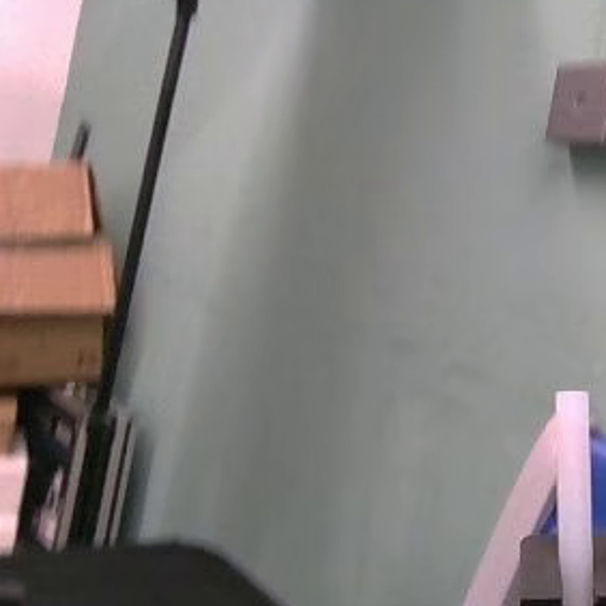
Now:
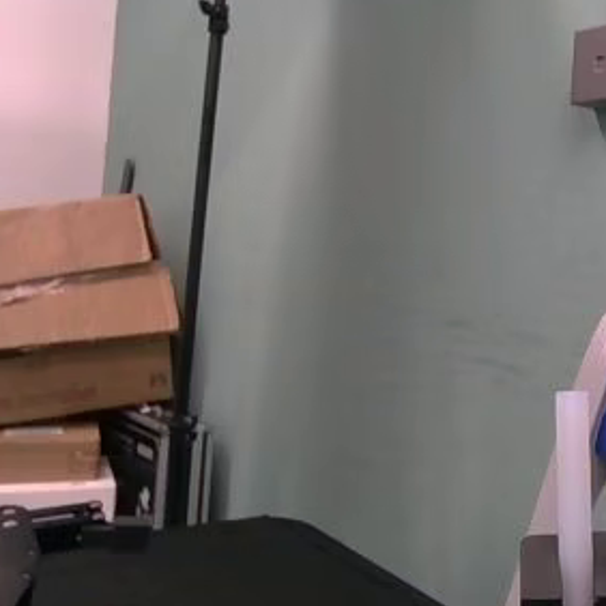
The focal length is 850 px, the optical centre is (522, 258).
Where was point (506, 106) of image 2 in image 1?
[478, 130]
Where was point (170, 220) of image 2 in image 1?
[117, 196]
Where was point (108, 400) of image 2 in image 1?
[30, 375]
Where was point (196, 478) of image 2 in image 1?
[113, 472]
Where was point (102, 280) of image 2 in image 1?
[37, 250]
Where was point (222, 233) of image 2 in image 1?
[171, 214]
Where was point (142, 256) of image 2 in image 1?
[84, 230]
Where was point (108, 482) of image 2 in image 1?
[19, 462]
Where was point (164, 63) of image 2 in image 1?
[131, 28]
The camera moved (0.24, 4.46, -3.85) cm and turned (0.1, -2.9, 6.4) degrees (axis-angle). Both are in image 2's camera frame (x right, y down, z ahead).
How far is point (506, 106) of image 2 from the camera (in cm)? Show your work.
Match in image 1: (478, 130)
Lens distortion: small
Without the rotation = (478, 130) rotated by (-0.1, 2.9, -6.4) degrees = (507, 135)
Shift in y = 135 - 106 = 29 px
Pixels from centre = 135 - 258 = -123 px
Depth = (focal length * move down - pixels from centre * move ahead) / shift = (850 * 4.46 - (-123) * (-3.85)) / 29 = (3791 - 473.55) / 29 = 3317.45 / 29 = 114.4 cm
